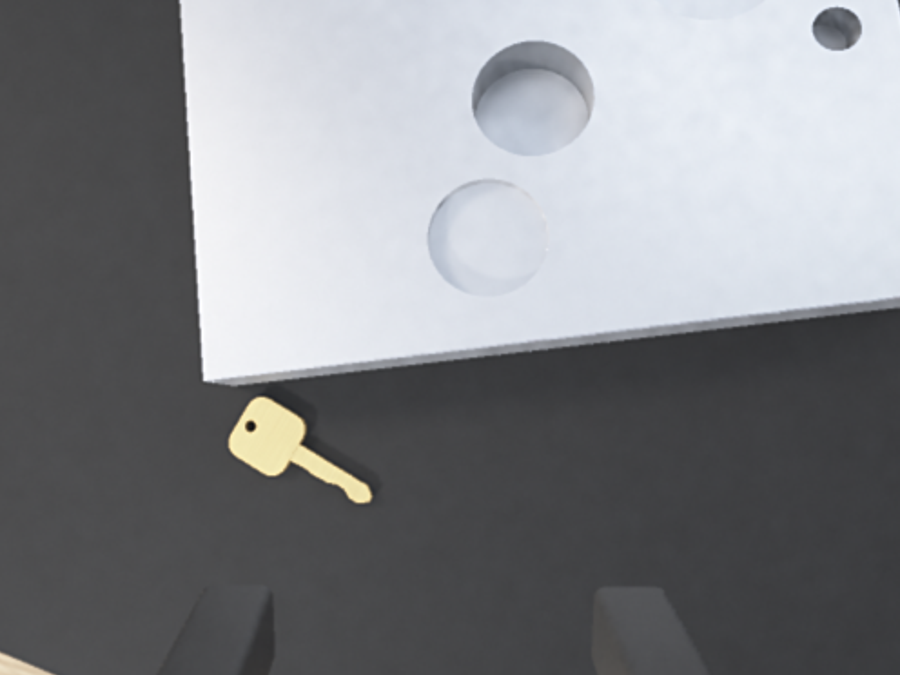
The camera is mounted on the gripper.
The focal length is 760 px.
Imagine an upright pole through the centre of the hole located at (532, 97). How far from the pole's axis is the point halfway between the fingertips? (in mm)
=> 133 millimetres
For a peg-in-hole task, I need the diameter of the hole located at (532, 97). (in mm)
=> 37 millimetres
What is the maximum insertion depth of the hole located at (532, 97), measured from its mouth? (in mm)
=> 18 millimetres
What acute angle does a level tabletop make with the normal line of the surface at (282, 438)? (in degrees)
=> 90 degrees
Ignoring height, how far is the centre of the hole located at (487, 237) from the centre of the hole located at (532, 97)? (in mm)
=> 45 millimetres
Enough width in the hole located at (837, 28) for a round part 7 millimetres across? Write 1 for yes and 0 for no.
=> 1
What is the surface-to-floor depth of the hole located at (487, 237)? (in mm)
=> 4 millimetres
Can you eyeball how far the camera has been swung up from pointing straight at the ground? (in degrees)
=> 8 degrees
